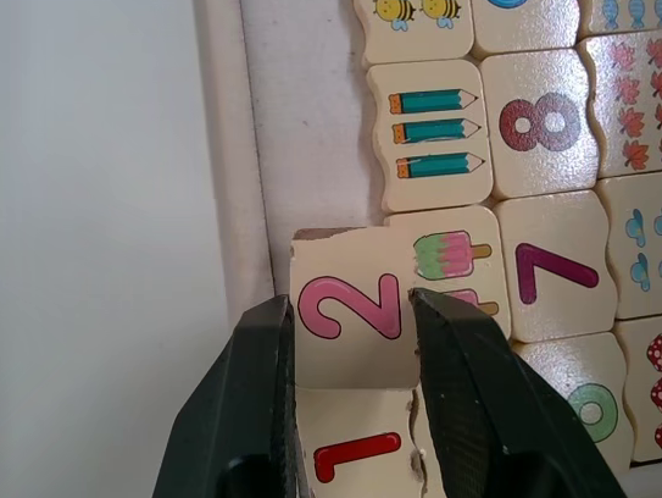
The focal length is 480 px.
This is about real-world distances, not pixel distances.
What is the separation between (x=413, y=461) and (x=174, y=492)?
74mm

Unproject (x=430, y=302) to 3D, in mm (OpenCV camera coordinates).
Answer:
(19, 10, 93)

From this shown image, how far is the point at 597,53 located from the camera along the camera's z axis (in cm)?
12.3

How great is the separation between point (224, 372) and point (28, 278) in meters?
0.067

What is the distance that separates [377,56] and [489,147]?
3.5 centimetres

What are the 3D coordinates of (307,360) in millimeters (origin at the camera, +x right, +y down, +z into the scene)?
(-5, 22, 95)

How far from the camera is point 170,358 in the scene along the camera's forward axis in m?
0.110

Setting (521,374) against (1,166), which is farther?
(1,166)

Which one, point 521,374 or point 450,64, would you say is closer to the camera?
point 521,374

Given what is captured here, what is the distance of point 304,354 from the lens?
9.5 centimetres

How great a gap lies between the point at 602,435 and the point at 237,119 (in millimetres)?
119

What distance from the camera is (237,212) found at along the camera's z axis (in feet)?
0.369

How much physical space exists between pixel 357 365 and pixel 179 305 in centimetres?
4.5

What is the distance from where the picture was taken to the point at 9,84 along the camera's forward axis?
10.7 centimetres

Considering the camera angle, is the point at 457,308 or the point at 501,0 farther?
the point at 501,0

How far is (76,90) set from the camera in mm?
109

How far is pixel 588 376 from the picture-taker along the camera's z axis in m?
0.121

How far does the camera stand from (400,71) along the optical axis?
0.117m

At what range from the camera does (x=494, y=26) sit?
0.120 meters

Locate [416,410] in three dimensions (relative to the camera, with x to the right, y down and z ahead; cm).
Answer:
(2.0, 3.9, 11.4)
